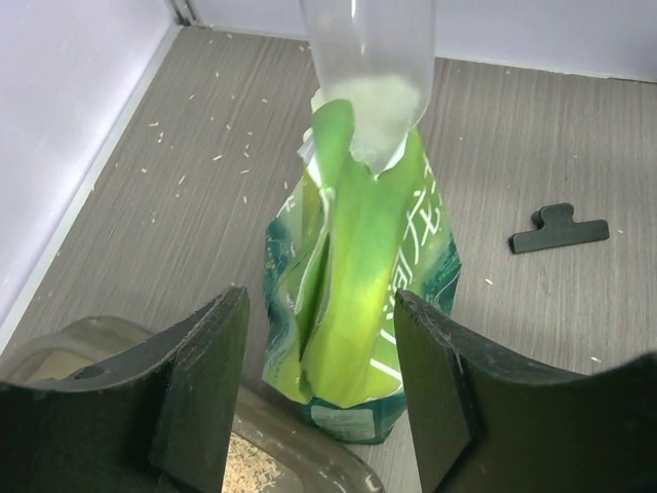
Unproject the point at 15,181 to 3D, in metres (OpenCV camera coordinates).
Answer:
(-0.364, -0.078, 0.463)

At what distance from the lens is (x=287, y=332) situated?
26.5cm

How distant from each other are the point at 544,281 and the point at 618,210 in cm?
12.2

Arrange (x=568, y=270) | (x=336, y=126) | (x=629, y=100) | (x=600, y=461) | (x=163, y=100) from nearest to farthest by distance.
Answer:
(x=600, y=461) → (x=336, y=126) → (x=568, y=270) → (x=629, y=100) → (x=163, y=100)

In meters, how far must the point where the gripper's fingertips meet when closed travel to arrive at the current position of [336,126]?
0.082

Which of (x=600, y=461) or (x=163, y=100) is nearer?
(x=600, y=461)

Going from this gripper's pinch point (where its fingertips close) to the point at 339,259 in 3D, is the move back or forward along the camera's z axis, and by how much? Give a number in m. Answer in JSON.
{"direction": "forward", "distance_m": 0.043}

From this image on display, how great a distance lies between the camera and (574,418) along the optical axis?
0.155 feet

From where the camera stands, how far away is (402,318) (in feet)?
0.431

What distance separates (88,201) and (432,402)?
542mm

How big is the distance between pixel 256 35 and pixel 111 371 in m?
0.625

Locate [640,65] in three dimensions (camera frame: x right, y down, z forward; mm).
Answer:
(412, -243, 530)

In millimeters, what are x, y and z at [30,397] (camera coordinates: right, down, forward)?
(-32, 16, 42)

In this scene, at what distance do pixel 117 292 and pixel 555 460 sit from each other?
492 millimetres

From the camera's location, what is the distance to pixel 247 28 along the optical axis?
2.003ft

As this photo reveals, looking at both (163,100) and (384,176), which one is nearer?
(384,176)

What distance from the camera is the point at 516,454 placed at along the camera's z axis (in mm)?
60

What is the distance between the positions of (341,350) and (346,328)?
0.011m

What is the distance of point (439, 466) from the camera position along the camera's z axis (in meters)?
0.091

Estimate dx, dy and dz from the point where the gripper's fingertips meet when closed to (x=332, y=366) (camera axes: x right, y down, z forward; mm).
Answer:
(5, 33, 25)

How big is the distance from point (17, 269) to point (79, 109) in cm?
21.7

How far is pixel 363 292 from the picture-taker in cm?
19.8

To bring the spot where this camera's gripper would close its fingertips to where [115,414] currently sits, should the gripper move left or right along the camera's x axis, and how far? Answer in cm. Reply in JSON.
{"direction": "left", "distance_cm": 2.6}

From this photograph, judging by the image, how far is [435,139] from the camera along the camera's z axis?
49.3 cm

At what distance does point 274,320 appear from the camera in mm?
311

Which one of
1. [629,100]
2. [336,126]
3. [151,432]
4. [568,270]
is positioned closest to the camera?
[151,432]

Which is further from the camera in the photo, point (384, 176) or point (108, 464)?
point (384, 176)
